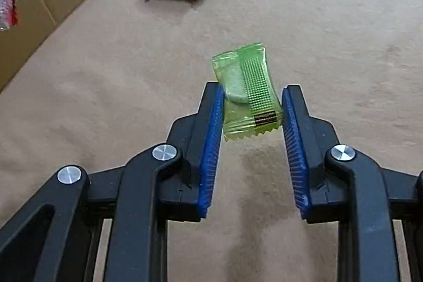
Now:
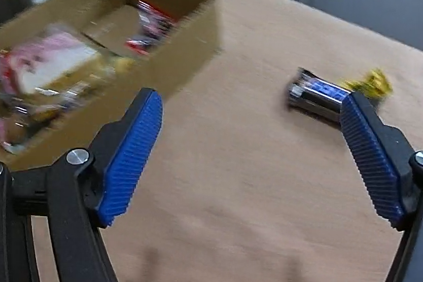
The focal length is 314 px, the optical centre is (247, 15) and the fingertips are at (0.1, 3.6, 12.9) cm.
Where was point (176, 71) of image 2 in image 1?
out of view
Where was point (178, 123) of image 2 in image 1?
[67, 30]
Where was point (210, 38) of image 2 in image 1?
out of view
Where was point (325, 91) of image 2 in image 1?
out of view
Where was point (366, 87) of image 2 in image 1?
out of view
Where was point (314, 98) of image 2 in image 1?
out of view
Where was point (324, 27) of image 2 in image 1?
out of view
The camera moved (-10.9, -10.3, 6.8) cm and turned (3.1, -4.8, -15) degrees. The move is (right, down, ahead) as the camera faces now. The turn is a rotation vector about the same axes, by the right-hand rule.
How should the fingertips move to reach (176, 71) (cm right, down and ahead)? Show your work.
Same point in image 1: out of view, so can't triangulate
Depth ≈ 26.4 cm
Right of the camera ≈ -6.2 cm
Down from the camera ≈ 4.9 cm
Offset = (right, down, depth) - fingertips = (-6.2, 4.9, 26.4) - (0.1, 3.6, 12.9) = (-6.3, 1.3, 13.5) cm
Would closing now pinch that exact spot? no
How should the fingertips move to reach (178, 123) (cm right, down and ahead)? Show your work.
Same point in image 1: (67, 30)
Lens distortion: too large to triangulate
Depth ≈ 24.5 cm
Right of the camera ≈ -5.8 cm
Down from the camera ≈ 9.0 cm
Offset = (right, down, depth) - fingertips = (-5.8, 9.0, 24.5) - (0.1, 3.6, 12.9) = (-5.9, 5.4, 11.6) cm
Would closing now pinch that exact spot? no
